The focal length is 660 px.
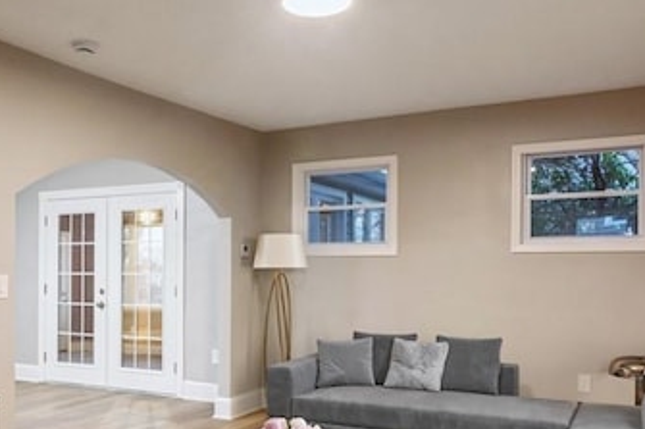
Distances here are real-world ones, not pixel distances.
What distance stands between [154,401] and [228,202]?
7.42ft

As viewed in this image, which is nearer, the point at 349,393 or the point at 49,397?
the point at 349,393

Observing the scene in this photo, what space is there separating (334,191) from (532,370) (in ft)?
7.81

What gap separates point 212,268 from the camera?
21.6 feet

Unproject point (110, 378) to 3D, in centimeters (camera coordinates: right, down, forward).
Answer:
(-238, 184, 724)

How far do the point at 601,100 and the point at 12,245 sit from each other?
421 centimetres

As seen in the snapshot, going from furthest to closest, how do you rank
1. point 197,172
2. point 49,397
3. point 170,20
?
point 49,397 > point 197,172 > point 170,20

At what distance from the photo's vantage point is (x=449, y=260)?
5478 mm

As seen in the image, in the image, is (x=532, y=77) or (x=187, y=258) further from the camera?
(x=187, y=258)

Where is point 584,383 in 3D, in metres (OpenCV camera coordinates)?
(1.98, 1.28, 4.91)

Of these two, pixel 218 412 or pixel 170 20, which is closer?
pixel 170 20

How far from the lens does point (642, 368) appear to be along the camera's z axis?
14.4 ft

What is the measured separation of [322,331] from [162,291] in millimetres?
2035

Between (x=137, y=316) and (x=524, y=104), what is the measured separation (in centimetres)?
455

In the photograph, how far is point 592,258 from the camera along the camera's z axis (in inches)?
197

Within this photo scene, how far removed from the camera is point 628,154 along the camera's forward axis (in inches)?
198

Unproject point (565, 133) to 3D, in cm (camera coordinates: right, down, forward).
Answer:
(186, -61, 514)

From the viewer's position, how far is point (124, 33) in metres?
3.73

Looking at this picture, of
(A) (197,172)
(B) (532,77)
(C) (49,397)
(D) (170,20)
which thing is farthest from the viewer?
(C) (49,397)

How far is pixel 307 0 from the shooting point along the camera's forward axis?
3.25m

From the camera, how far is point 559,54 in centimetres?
414

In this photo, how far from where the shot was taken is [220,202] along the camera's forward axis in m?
5.80

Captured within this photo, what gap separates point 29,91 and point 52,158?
16.4 inches
